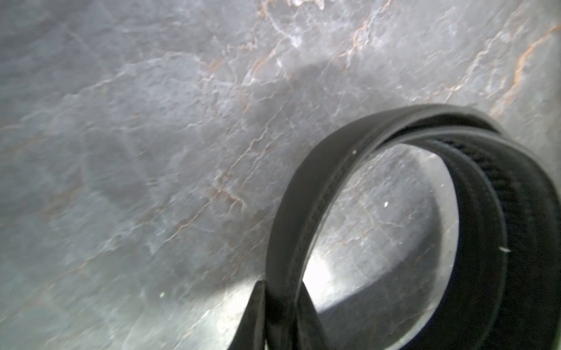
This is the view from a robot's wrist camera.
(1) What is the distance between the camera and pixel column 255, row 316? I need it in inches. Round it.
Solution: 3 in
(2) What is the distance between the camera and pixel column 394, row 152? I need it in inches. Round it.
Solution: 5 in
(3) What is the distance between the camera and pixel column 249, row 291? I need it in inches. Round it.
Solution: 4 in
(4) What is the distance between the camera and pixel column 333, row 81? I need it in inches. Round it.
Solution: 4 in
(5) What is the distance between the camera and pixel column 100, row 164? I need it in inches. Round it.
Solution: 4 in
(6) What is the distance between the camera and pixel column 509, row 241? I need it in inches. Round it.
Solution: 5 in
